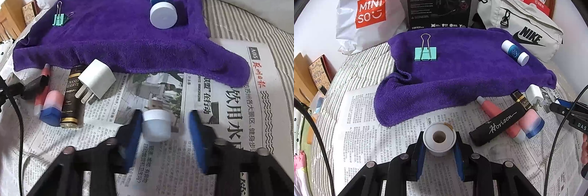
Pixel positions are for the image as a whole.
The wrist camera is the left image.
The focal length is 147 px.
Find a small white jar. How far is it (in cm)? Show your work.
Position in the image: (157, 125)
Edge pixels: (142, 125), (171, 125)
Apparent span = 171 - 142 = 29 px
Real span ≈ 2.2 cm
Distance from the camera = focal length * real span / apparent span = 147 * 2.2 / 29 = 11.2 cm
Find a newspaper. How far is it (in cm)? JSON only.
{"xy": [234, 105], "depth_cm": 12.8}
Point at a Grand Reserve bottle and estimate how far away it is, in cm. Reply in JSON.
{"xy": [72, 95], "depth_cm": 13.3}
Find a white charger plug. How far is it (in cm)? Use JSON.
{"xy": [96, 79], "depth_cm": 12.8}
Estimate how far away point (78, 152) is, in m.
0.07
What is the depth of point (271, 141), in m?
0.10
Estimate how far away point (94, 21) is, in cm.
22.4
